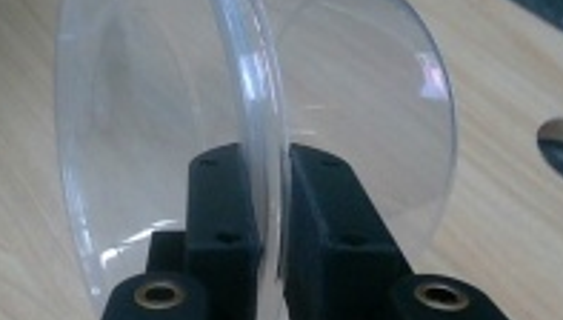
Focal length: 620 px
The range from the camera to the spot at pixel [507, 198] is 12.5 in.
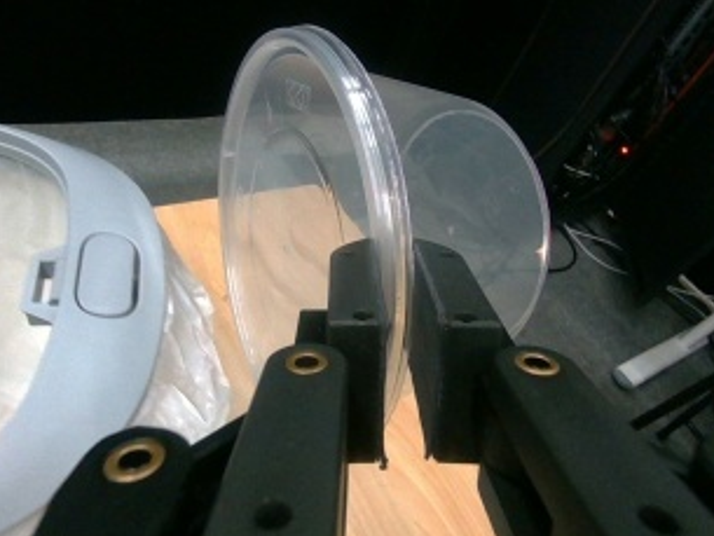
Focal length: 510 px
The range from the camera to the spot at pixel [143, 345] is 7.1 in.
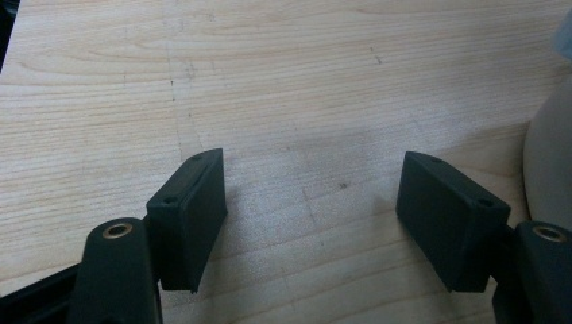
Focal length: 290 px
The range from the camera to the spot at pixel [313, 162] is 4.9 in.
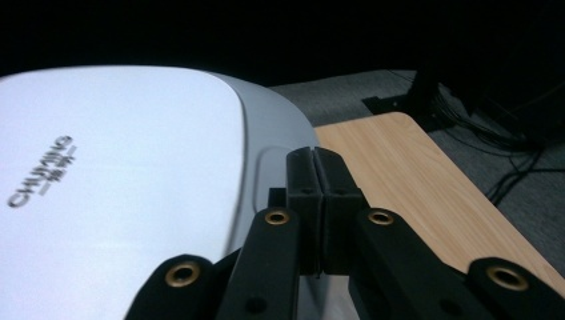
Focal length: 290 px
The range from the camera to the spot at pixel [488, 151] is 52.7 in.
